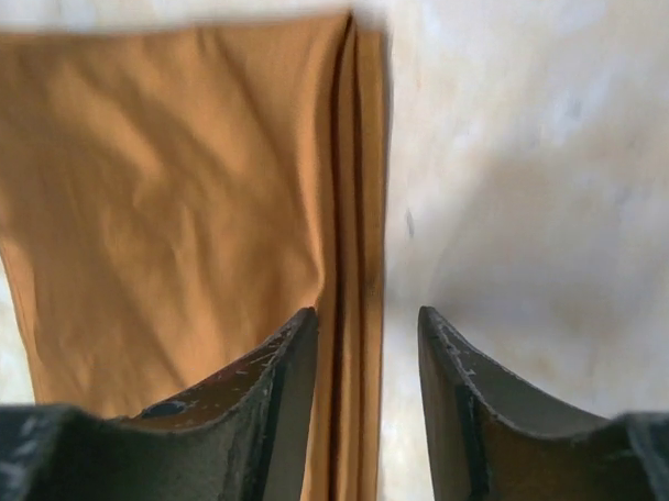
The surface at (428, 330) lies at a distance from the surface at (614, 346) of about 0.052 metres.
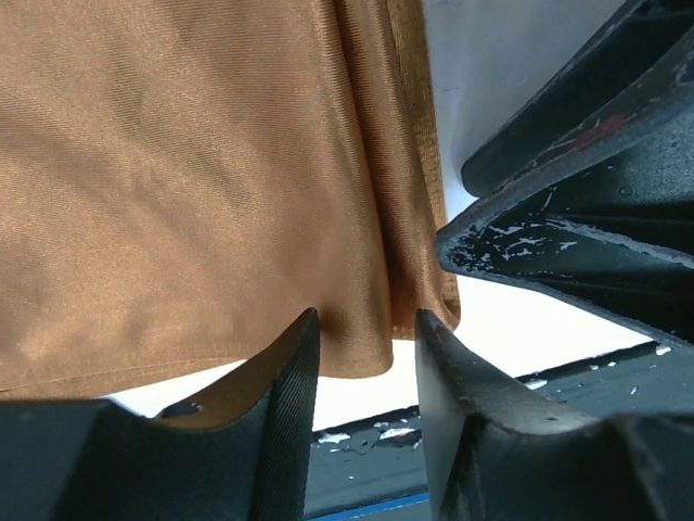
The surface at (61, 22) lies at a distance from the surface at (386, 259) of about 0.110 metres.
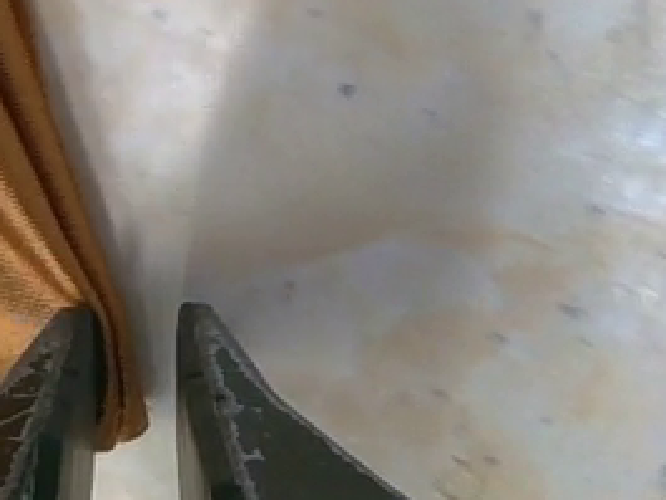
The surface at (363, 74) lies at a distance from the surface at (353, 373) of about 0.042 metres.
